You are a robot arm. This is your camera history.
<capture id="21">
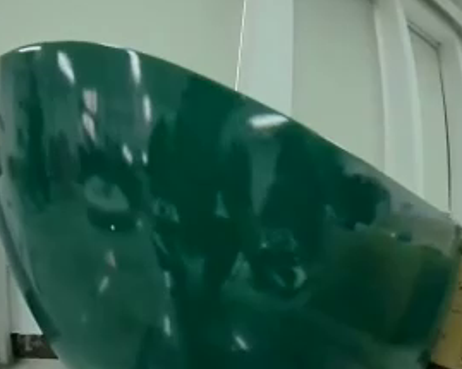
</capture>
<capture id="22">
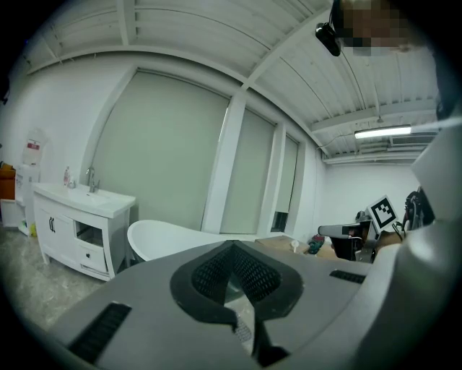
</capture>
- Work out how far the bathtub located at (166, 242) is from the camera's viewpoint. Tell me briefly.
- It's roughly 35.6 in from the lens.
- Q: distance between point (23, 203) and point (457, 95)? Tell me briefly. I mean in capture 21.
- About 114.9 in.
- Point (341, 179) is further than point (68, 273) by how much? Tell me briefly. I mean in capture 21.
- Approximately 3.1 in.
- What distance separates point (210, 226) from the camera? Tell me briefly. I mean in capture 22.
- The depth is 50.6 in.
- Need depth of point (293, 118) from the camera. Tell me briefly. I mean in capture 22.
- Point (293, 118) sits about 69.6 in away.
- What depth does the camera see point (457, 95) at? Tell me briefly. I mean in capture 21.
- It's 76.1 in away.
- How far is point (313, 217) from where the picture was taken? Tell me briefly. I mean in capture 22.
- Point (313, 217) sits about 97.0 in away.
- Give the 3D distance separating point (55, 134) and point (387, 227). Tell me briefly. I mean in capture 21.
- Approximately 18.2 in.
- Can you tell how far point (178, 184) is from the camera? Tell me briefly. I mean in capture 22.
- Maybe 48.0 in.
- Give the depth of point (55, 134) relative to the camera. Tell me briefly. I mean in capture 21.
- Its depth is about 9.9 in.
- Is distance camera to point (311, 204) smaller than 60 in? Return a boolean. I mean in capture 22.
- False
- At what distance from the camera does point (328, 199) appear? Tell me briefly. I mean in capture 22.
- Roughly 100.1 in.
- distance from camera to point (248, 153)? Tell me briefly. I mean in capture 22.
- 65.8 in from the camera.
